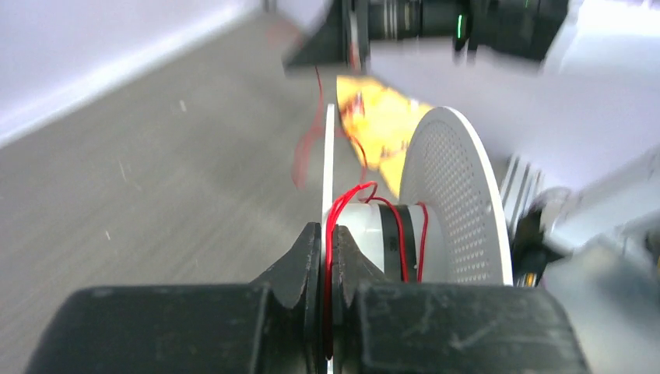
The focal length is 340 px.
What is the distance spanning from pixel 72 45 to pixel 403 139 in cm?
59.3

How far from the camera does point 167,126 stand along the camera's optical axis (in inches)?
22.78

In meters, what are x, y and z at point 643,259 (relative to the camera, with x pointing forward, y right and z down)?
(0.758, 0.714, 0.159)

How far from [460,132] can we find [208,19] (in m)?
0.750

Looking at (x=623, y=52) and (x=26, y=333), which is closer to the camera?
(x=623, y=52)

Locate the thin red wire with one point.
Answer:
[335,210]

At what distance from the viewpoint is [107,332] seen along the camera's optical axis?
3.1 centimetres

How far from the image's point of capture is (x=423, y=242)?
0.177 metres

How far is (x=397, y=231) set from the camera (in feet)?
0.604

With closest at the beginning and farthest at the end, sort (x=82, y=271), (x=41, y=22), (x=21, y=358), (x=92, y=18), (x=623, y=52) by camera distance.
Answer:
(x=623, y=52), (x=21, y=358), (x=82, y=271), (x=41, y=22), (x=92, y=18)

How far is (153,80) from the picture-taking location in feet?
2.037

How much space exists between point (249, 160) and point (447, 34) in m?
0.375

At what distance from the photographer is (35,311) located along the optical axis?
39.2 cm

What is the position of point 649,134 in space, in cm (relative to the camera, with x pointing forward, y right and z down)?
(63.1, 60.6, -10.4)

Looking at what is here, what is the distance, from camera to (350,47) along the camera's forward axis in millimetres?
360

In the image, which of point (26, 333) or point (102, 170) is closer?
point (26, 333)

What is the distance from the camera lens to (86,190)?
48.1 centimetres

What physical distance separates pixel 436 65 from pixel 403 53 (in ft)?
0.262
